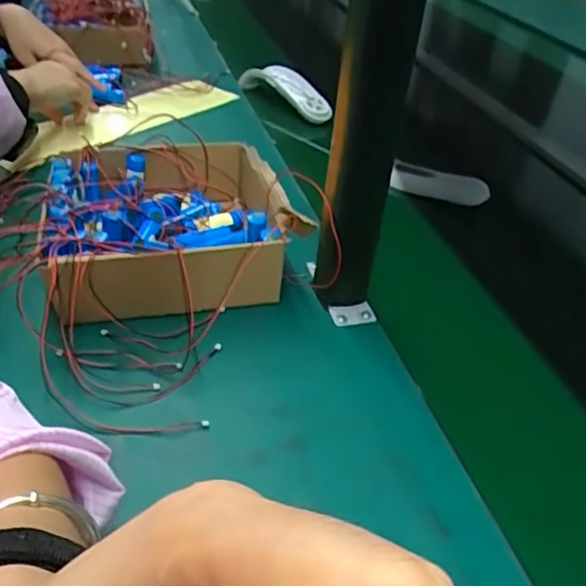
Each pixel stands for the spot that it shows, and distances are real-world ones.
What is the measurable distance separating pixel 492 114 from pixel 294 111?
383mm

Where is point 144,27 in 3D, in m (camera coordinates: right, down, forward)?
(-0.242, -0.431, 0.958)

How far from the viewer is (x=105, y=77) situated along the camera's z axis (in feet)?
2.876

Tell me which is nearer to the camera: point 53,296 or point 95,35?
point 53,296

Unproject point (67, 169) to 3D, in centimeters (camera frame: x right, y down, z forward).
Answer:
(-22.0, -12.1, 57.6)

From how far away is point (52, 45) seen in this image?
0.790m

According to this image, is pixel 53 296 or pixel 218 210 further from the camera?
pixel 218 210

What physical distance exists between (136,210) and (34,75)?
0.296 metres

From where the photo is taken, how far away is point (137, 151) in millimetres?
605

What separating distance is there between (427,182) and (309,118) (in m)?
0.249

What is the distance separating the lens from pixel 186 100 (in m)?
0.888

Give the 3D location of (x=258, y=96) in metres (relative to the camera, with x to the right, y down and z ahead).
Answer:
(-0.057, -0.326, 0.976)

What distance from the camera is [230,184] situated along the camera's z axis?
633mm

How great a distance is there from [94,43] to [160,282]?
0.606 m

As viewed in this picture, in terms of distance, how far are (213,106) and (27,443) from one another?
2.331ft

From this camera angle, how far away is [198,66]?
111.1cm

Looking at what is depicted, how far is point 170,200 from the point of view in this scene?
0.602m

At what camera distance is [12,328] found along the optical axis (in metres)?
0.510

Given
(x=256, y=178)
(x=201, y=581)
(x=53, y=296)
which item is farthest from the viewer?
(x=256, y=178)

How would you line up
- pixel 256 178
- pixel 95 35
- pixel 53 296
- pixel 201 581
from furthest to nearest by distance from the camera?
1. pixel 95 35
2. pixel 256 178
3. pixel 53 296
4. pixel 201 581

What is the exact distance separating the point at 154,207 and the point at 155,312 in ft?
0.397

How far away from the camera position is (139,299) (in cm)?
50.6

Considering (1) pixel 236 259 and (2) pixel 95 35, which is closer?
(1) pixel 236 259
